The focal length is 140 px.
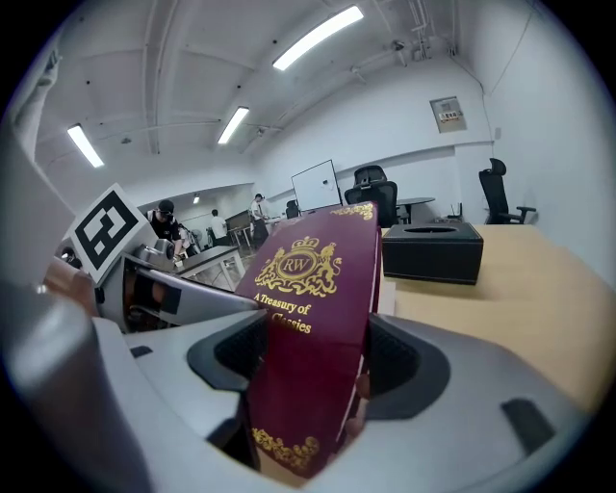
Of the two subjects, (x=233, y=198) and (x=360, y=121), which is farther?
(x=233, y=198)

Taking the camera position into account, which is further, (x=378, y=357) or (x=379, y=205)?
(x=379, y=205)

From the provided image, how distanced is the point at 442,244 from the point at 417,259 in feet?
0.194

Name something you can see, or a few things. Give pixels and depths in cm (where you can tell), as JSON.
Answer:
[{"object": "black box", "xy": [432, 251], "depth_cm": 23.2}, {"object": "book", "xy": [303, 327]}]

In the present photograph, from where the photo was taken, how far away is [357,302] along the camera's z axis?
3.74 inches

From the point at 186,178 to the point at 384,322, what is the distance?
14.887ft

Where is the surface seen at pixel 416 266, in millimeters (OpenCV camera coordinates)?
(214, 49, 263)

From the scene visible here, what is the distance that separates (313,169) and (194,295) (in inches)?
125.30

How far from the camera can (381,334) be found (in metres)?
0.062

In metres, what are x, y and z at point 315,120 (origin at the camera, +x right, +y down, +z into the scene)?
(0.036, -2.557, 2.515)

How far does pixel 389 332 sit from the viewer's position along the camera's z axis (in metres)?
0.060

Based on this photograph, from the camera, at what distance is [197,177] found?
117.81 inches

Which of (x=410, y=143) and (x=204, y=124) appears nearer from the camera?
(x=410, y=143)

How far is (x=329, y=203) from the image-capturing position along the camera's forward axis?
291.9cm

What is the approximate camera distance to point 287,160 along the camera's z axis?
11.063 ft

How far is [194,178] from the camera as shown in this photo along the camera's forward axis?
294.1 cm

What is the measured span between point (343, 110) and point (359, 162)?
3.516 ft

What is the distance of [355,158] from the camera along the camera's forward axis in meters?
2.377
